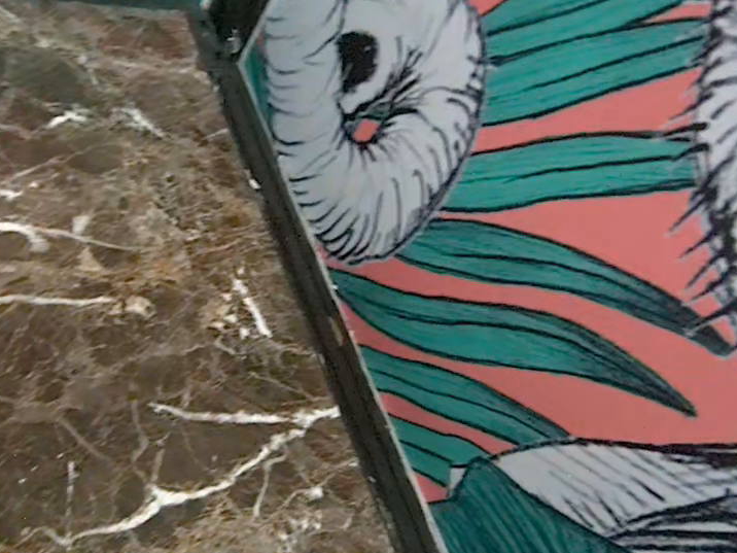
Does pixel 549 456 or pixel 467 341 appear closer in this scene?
pixel 549 456

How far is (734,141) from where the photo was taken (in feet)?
1.153

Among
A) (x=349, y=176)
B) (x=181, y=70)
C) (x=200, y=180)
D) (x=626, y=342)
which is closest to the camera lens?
(x=626, y=342)

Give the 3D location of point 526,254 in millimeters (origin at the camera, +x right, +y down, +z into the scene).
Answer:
(76, -7, 421)

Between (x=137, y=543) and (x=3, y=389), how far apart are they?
3.73 inches

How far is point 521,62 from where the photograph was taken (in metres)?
0.422

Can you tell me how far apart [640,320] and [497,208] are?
0.312 feet

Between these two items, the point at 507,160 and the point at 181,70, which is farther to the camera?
the point at 181,70

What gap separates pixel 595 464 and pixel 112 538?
0.246 meters

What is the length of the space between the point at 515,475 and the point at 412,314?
112mm

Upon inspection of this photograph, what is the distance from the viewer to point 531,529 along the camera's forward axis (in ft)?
1.380

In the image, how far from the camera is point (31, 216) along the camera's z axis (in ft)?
1.168

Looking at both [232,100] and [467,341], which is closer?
[467,341]

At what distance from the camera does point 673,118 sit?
14.45 inches

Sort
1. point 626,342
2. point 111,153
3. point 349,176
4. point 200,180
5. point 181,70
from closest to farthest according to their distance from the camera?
point 626,342 → point 111,153 → point 200,180 → point 181,70 → point 349,176

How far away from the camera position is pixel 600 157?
39.1cm

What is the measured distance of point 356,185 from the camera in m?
0.512

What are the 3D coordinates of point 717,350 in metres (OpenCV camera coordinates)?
(0.139, 0.033, 0.355)

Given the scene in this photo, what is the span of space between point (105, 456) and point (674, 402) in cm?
26.2

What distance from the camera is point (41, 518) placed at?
10.96 inches

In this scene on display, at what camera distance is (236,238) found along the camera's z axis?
433mm

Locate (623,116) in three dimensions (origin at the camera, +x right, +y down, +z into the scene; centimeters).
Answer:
(10.6, -6.4, 38.3)
